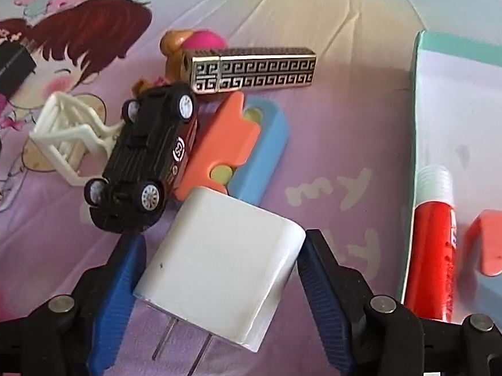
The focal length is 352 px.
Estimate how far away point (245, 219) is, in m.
0.105
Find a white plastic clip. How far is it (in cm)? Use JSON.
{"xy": [66, 136], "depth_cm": 15.3}
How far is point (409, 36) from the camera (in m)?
0.214
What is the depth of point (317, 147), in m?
0.179
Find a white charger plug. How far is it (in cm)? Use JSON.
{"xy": [220, 276], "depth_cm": 9.6}
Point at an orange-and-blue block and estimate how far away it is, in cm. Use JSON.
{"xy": [240, 148], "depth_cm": 16.7}
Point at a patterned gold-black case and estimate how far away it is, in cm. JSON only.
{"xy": [252, 73], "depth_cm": 18.7}
